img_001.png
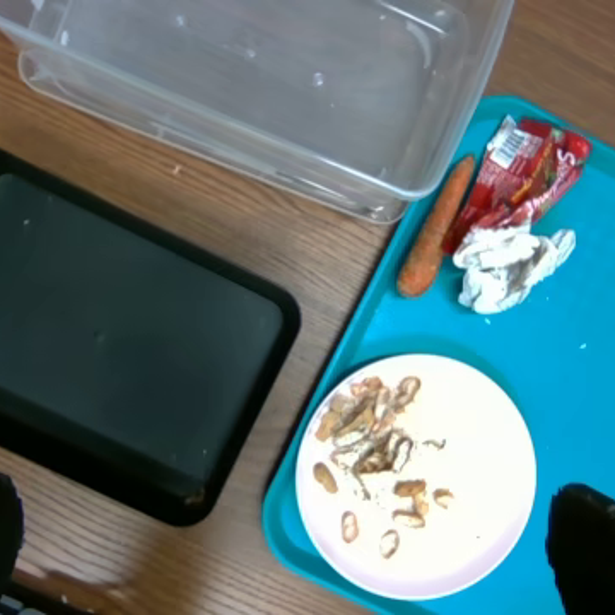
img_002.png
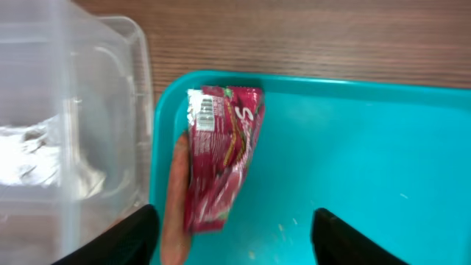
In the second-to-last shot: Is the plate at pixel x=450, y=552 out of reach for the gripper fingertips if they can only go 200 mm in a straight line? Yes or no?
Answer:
yes
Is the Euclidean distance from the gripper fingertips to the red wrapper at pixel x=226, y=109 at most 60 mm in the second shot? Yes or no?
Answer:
no
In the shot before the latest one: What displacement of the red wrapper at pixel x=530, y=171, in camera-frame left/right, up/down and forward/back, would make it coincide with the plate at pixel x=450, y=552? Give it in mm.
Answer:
left: 65 mm; down: 300 mm; back: 4 mm
